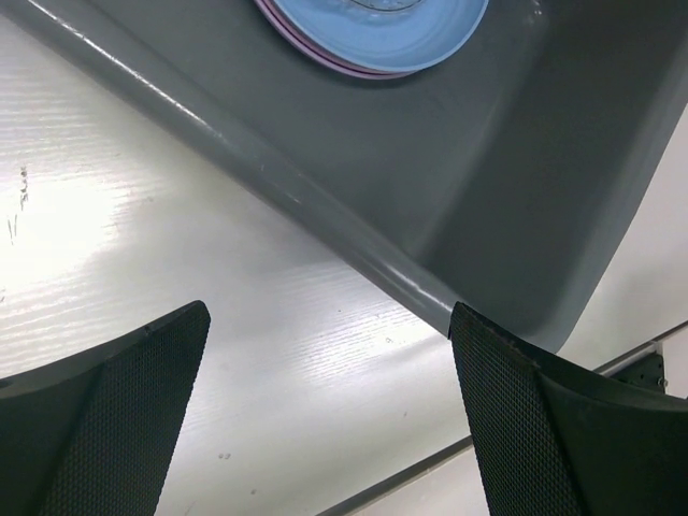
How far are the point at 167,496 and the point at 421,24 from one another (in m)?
0.387

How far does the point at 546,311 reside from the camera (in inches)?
9.85

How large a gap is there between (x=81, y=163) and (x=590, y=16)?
0.422 meters

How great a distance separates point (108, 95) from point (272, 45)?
11.4 cm

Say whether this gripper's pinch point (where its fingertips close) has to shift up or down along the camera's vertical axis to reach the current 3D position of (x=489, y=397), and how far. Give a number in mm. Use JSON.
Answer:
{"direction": "down", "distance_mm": 18}

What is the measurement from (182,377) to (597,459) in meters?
0.105

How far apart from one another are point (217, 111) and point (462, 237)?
0.238 m

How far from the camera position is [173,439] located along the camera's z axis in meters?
0.119

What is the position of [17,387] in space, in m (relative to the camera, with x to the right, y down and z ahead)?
(-0.057, 0.022, 0.073)

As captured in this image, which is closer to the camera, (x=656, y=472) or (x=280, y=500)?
(x=656, y=472)

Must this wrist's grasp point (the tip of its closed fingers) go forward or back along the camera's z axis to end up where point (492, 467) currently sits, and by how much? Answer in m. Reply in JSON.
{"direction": "back", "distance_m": 0.045}

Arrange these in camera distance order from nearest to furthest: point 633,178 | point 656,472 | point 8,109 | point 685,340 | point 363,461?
point 656,472, point 8,109, point 633,178, point 363,461, point 685,340

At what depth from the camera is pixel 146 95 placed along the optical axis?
143 mm

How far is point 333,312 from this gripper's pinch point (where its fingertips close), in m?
0.190

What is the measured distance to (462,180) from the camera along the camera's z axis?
372 millimetres

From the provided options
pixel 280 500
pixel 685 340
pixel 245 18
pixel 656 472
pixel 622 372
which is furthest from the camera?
pixel 685 340

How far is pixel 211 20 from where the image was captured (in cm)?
27.7

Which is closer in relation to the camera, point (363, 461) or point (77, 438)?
point (77, 438)

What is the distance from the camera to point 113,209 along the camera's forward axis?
0.865 feet

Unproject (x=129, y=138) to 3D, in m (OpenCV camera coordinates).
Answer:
(-0.135, -0.078, 0.264)

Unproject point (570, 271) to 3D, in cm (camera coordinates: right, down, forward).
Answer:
(13.8, 0.6, 25.5)

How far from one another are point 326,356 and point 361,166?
0.505 ft

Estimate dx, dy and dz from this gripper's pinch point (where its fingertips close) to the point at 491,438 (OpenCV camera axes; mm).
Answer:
(43, 27, -45)

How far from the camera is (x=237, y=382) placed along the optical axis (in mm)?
308

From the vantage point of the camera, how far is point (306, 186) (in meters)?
0.170

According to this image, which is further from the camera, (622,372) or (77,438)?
(622,372)

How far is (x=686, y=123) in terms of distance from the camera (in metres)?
0.537
